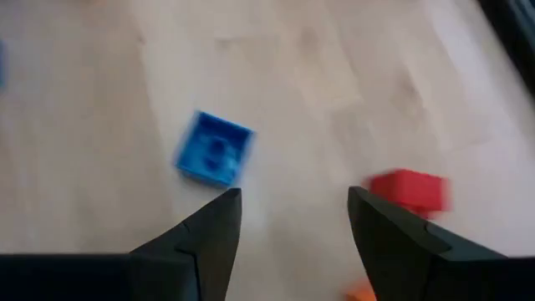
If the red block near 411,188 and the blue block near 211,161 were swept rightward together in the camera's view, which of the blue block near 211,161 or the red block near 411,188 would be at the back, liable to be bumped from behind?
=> The blue block
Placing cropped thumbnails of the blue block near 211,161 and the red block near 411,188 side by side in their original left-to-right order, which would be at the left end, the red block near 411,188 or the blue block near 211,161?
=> The blue block
